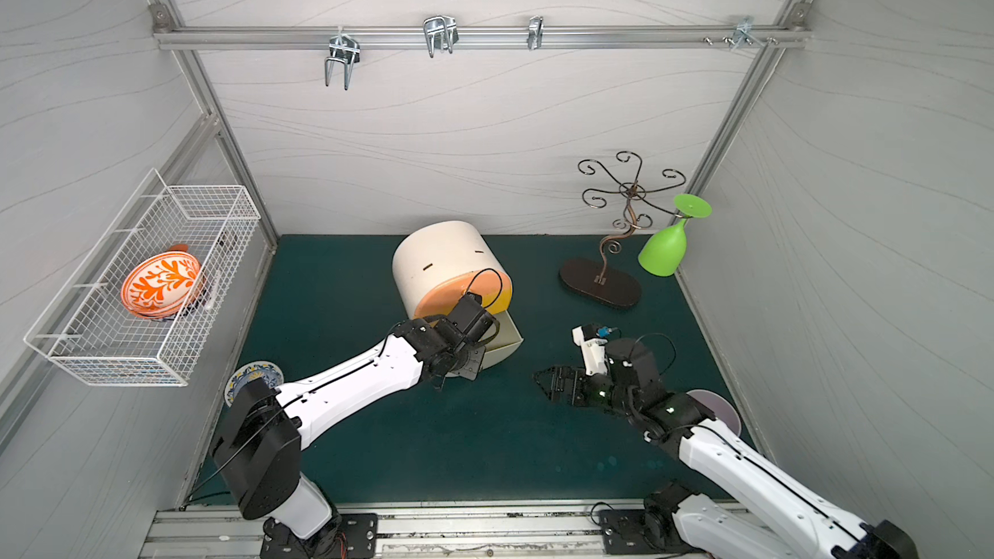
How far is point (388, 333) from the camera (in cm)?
56.7
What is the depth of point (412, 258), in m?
0.92
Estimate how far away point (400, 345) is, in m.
0.56
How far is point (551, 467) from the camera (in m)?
0.83
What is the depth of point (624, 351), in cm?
63.8
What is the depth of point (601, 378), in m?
0.71
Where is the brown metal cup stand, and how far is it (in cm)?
(602, 283), 111.4 cm
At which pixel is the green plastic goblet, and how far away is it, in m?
(662, 255), 0.888 m
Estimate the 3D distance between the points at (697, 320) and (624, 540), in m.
0.58
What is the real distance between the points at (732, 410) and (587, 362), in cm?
36.2
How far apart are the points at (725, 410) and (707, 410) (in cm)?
34.6
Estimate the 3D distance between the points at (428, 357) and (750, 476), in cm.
41.3
